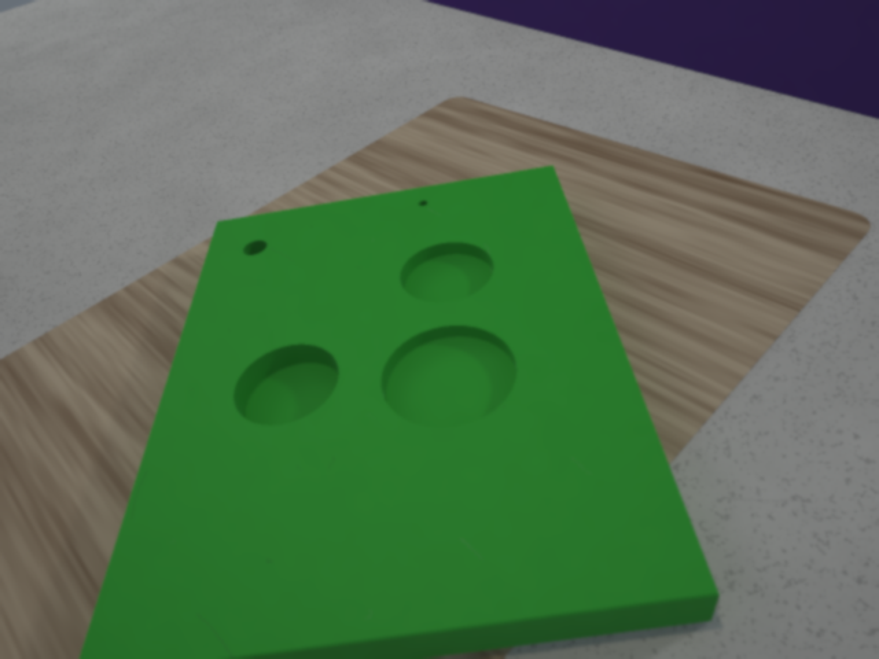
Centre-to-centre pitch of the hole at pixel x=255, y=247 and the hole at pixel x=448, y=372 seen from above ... 12.9 cm
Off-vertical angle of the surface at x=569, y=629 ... 0°
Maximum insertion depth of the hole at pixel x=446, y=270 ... 0.7 cm
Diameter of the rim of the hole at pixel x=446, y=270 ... 4.0 cm
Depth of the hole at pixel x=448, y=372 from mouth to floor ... 0.6 cm
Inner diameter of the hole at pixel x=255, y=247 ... 1.2 cm
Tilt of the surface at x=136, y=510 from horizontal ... 0°
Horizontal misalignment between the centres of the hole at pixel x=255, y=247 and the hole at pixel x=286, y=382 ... 9.4 cm
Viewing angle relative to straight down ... 47°
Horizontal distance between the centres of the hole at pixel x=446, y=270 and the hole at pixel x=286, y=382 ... 8.1 cm
